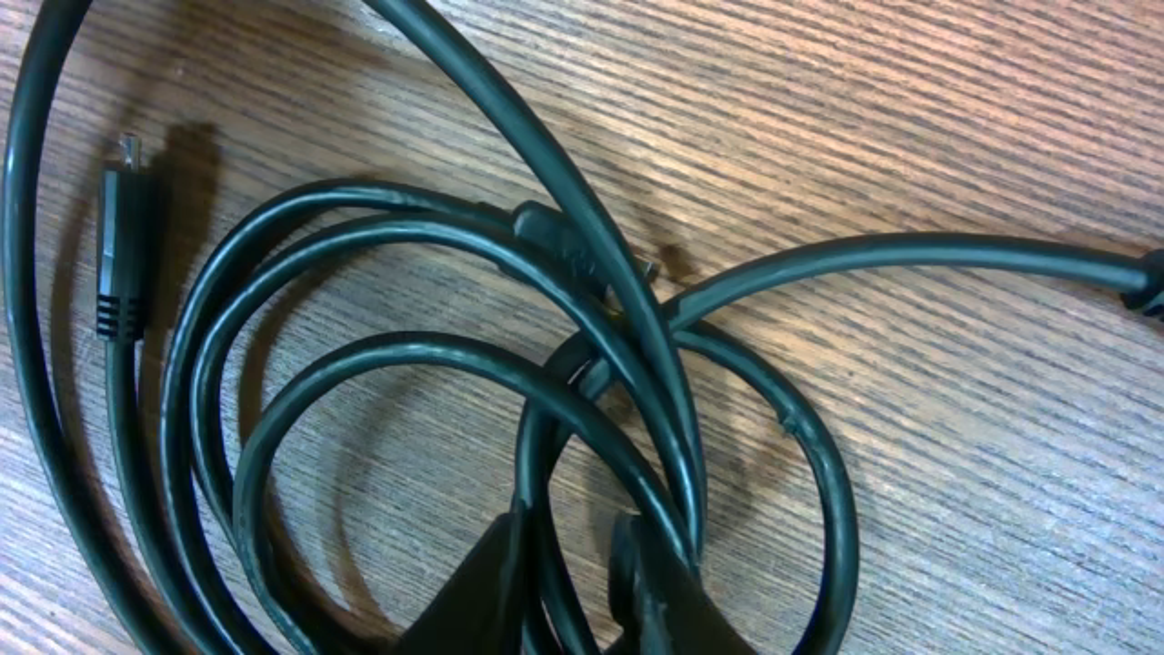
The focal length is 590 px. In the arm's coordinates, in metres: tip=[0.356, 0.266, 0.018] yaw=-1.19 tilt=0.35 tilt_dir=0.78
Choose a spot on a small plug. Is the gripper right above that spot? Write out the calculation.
Small plug: at (126, 239)
Where the gripper would land: (595, 479)
Error right in the image ~ -0.101 m
Error up in the image ~ 0.049 m
Image right, in the arm's axes = (cos(yaw), sin(yaw)) = (cos(-1.19), sin(-1.19)) = (0.372, -0.928)
Image up, in the arm's axes = (-sin(yaw), cos(yaw)) = (0.928, 0.372)
Move = error right * image right + error up * image up = -0.101 * (0.372, -0.928) + 0.049 * (0.928, 0.372) = (0.008, 0.112) m
New position = tip + move = (0.356, 0.266) + (0.008, 0.112) = (0.364, 0.378) m
Distance to move = sqrt(0.008**2 + 0.112**2) = 0.112 m
Lined up (within 0.02 m)? 0.112 >= 0.02, so no
